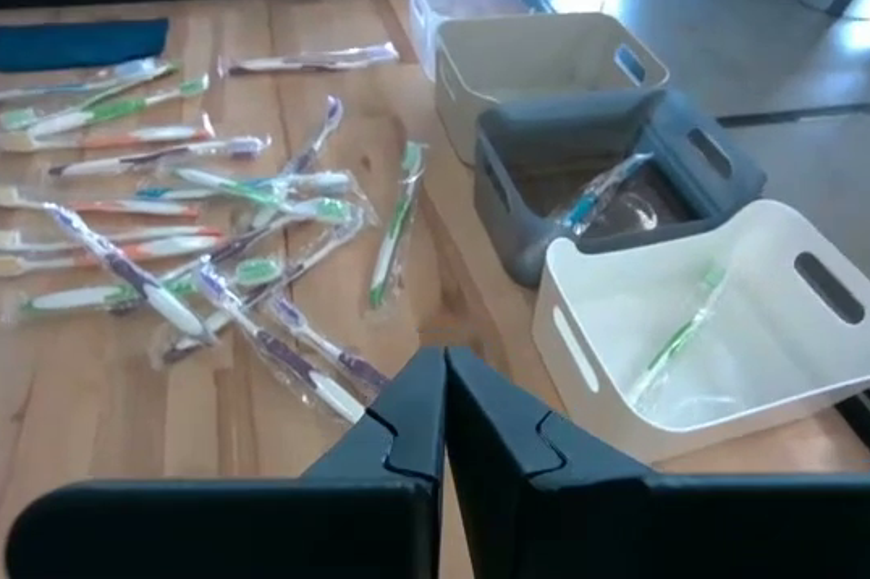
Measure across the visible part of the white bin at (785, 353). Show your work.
True span ≈ 20.5 cm
Opposite edges: (548, 368), (861, 273)
Apparent span = √((861 - 548)² + (368 - 273)²) = 327 px
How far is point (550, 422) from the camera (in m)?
0.072
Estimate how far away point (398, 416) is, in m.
0.073
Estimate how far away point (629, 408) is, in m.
0.279
